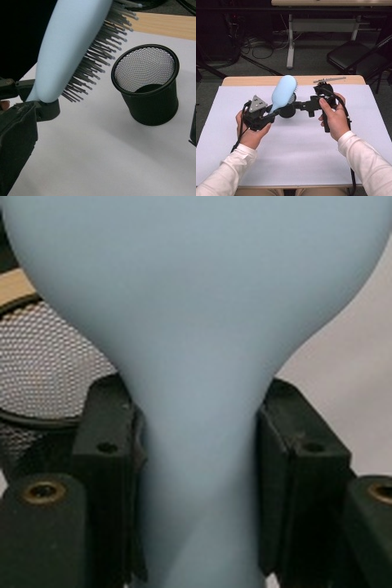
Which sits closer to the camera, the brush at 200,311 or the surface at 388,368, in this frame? The brush at 200,311
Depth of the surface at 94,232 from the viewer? 0.082 m
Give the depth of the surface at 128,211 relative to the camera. 0.080 m
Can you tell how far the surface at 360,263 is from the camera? 0.089 m
